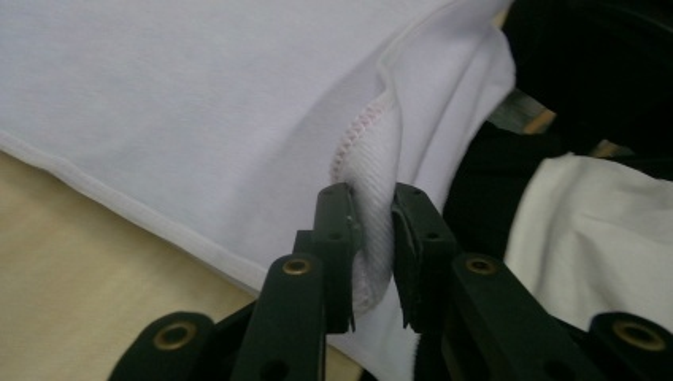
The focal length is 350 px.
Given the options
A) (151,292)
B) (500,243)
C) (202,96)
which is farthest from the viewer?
(500,243)

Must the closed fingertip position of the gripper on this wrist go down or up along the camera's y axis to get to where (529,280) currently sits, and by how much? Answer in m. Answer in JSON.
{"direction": "down", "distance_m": 0.054}

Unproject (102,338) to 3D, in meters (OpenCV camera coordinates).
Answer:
(-0.087, 0.055, 0.127)

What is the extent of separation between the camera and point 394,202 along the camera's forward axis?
0.10 meters

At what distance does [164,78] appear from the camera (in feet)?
0.65

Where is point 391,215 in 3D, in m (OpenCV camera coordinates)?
(0.016, 0.007, 0.099)

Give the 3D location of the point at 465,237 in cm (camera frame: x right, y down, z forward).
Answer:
(10.3, 3.7, 27.4)

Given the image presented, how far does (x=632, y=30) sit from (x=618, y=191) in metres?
0.19

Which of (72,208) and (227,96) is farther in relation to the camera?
(227,96)

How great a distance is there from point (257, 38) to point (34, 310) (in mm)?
193

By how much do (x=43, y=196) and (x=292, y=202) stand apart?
0.357 ft

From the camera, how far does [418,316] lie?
0.08 meters

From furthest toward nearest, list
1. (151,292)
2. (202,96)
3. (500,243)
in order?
(500,243)
(202,96)
(151,292)

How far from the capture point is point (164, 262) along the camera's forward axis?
0.488 feet

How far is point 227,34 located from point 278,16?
45mm

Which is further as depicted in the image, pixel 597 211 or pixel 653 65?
pixel 653 65

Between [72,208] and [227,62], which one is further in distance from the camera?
[227,62]

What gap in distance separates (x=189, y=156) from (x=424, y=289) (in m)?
0.15

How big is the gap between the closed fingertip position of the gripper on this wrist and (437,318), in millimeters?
45

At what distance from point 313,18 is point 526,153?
233 mm

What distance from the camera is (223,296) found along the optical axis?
0.485 ft

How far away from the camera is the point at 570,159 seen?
1.035ft

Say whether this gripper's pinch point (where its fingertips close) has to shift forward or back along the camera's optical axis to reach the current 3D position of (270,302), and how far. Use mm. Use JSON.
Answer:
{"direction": "back", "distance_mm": 55}

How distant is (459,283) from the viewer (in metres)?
0.07

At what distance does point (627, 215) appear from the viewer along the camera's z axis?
248 mm

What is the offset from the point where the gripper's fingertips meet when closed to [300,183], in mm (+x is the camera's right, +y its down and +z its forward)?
(-30, -12, 78)

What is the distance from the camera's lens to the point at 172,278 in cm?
14.6
